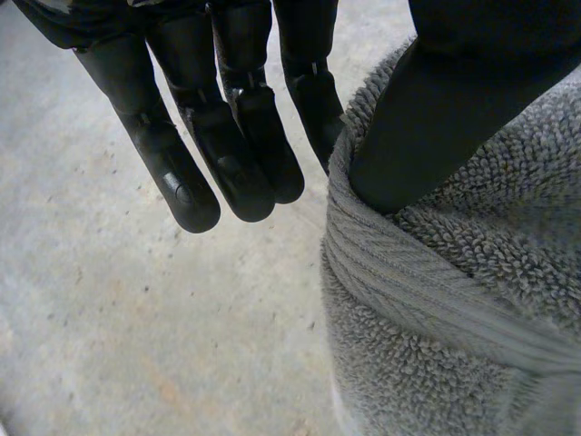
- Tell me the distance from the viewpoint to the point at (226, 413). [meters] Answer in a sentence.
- Along the camera's viewing axis, the point at (226, 413) is 0.502 m out.
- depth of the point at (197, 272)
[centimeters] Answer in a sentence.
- Seen from the camera, the point at (197, 272) lies at a depth of 59.2 cm.
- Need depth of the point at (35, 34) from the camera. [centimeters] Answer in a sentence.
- The point at (35, 34) lies at roughly 95.0 cm from the camera.
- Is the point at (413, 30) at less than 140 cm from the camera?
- Yes
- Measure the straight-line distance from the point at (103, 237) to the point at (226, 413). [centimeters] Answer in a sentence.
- distance from the point at (103, 237) to the point at (226, 413) is roughly 38.7 cm
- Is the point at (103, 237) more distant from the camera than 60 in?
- No
